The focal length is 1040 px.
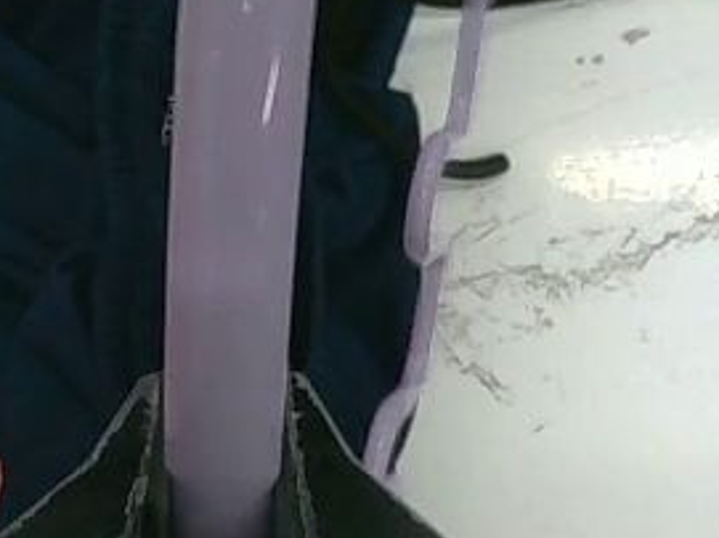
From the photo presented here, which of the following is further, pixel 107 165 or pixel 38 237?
pixel 38 237

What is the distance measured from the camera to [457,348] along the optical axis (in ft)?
1.208

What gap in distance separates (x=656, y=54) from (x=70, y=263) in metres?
0.214

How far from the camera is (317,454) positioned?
0.110 metres

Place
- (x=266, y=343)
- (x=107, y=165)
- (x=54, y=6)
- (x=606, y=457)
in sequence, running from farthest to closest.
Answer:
(x=54, y=6) > (x=606, y=457) > (x=107, y=165) > (x=266, y=343)

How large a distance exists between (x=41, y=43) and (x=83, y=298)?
0.404ft

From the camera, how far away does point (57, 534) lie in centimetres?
8.7

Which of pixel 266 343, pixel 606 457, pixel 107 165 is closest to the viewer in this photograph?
pixel 266 343

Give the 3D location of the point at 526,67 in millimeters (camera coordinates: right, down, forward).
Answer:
(59, -72, 379)

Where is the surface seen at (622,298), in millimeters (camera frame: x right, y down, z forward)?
(87, 10, 362)

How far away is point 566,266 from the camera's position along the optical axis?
367 millimetres

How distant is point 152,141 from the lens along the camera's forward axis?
1.059ft

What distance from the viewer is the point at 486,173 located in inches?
14.62

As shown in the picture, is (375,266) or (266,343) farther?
(375,266)

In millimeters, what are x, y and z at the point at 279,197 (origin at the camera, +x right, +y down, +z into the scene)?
(-8, -7, 103)

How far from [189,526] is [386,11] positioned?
0.976 ft

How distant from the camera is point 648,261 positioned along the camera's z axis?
36.3 centimetres

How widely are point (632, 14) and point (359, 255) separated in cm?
12.8

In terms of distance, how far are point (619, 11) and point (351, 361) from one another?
155mm

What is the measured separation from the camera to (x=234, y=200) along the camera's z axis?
0.102 m

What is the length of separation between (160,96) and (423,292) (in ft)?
0.378

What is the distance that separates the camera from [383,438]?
36.2 centimetres

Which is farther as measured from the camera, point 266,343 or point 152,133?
point 152,133
